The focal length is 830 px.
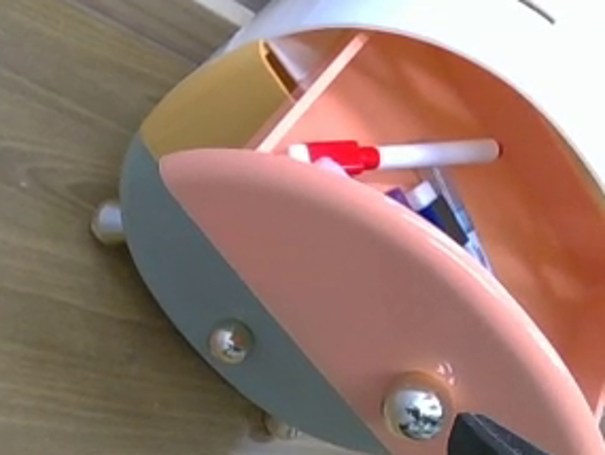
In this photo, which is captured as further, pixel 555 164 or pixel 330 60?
pixel 555 164

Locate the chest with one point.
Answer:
(521,5)

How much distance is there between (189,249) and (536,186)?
16.2cm

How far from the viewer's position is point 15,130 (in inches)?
17.17

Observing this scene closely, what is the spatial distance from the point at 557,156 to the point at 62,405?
0.857 ft

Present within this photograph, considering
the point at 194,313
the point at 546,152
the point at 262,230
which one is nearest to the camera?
the point at 262,230

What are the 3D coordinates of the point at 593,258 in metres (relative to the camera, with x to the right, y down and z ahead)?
(0.137, 0.015, 0.402)

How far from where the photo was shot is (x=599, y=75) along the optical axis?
0.33 metres

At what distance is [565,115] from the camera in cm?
30.2

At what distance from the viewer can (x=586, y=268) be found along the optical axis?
16.10 inches

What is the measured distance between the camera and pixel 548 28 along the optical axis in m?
0.33

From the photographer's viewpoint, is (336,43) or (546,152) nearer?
(336,43)

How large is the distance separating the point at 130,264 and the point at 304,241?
0.23 metres

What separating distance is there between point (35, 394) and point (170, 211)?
115mm

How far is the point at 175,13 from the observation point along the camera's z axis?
495 mm

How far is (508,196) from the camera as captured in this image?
0.39m

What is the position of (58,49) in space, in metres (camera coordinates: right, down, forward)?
(-0.137, -0.099, 0.472)

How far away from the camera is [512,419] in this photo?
10.43 inches
